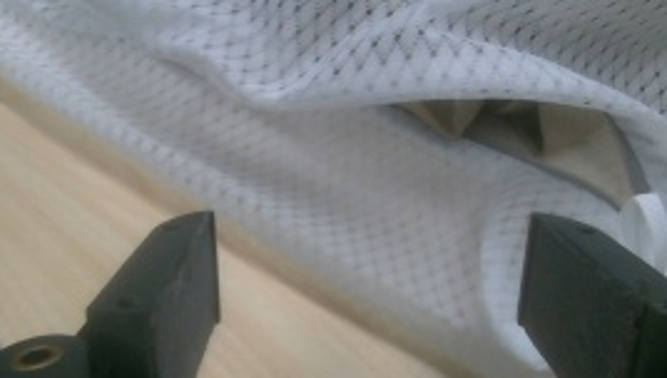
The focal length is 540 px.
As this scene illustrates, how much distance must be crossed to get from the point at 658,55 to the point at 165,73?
0.17 metres

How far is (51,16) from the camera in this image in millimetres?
240

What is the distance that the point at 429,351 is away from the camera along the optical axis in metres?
0.16

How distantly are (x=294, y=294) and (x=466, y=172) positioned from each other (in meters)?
0.07

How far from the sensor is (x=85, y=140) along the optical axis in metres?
0.21

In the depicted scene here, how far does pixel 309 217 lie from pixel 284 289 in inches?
1.06

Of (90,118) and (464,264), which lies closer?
(464,264)

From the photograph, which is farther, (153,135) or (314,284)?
(153,135)

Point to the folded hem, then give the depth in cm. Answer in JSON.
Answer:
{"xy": [591, 162], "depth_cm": 18.6}

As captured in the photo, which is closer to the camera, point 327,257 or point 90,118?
point 327,257

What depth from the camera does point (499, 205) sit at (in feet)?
0.60

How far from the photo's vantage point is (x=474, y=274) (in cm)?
17.0

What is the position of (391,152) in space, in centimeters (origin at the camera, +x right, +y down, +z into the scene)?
(2.1, -1.3, 19.8)

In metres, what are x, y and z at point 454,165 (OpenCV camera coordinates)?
(0.043, -0.008, 0.195)

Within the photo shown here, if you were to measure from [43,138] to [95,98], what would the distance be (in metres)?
0.03

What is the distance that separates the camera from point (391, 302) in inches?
6.68

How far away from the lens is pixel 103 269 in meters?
0.18

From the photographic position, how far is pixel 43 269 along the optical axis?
0.18m
